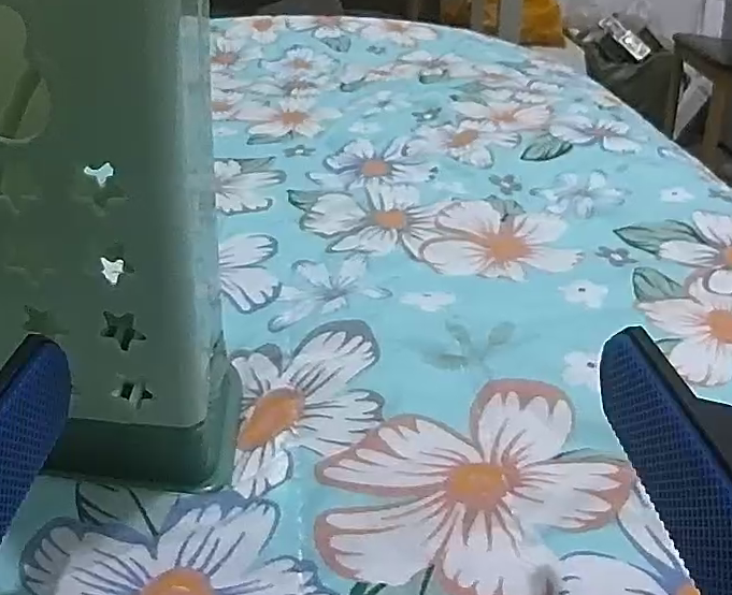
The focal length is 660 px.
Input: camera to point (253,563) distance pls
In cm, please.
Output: 13.1 centimetres
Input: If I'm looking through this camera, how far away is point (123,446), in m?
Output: 0.146 metres
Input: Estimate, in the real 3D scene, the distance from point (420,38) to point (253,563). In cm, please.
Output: 51.8 centimetres
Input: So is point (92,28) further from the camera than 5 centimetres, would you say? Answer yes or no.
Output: yes
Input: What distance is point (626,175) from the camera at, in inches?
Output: 12.4 inches
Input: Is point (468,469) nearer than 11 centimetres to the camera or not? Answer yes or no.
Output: no
